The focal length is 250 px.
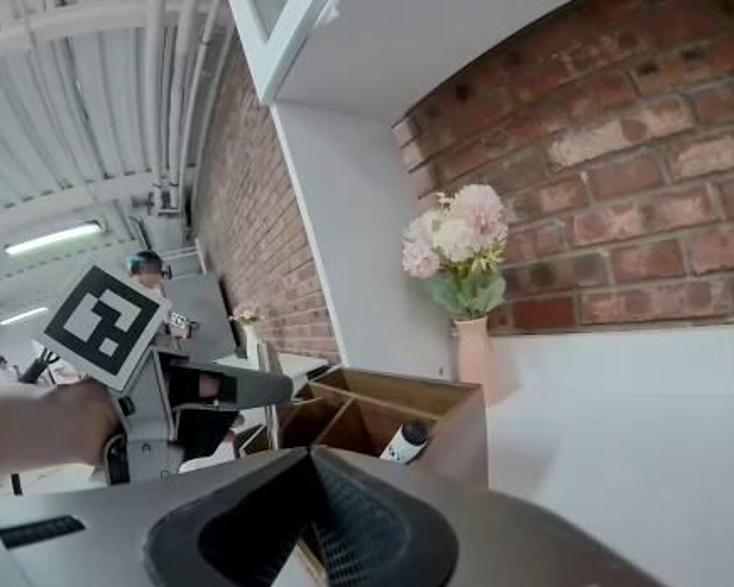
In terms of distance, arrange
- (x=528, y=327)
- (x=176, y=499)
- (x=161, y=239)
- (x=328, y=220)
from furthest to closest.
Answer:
(x=161, y=239), (x=528, y=327), (x=328, y=220), (x=176, y=499)

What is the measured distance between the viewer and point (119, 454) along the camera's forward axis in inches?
3.82

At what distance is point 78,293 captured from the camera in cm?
8.9

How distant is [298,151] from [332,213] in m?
0.100

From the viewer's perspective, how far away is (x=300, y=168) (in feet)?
1.047

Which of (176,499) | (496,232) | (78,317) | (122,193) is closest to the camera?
(176,499)

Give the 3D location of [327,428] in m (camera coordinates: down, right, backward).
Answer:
(0.117, -0.031, -0.202)

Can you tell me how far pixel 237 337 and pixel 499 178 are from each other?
2282mm

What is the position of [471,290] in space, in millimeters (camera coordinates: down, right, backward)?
(-6, 135, -333)

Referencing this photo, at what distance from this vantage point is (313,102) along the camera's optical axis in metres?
0.344

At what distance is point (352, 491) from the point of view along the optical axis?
7.1 centimetres

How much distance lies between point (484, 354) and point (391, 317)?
0.143m

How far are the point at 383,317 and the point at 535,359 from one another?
240 mm

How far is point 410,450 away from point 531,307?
40.0 cm

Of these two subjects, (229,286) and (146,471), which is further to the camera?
(229,286)

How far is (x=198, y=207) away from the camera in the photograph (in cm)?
236.2

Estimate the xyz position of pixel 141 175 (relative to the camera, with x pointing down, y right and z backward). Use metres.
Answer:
(-1.400, -2.367, -2.020)

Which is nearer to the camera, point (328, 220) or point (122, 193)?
point (328, 220)

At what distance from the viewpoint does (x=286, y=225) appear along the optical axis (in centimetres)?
100.2

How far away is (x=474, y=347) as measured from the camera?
1.174 feet

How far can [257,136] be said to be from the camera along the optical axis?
39.88 inches

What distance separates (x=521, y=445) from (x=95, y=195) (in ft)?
11.658

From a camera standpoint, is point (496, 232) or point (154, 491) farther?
point (496, 232)
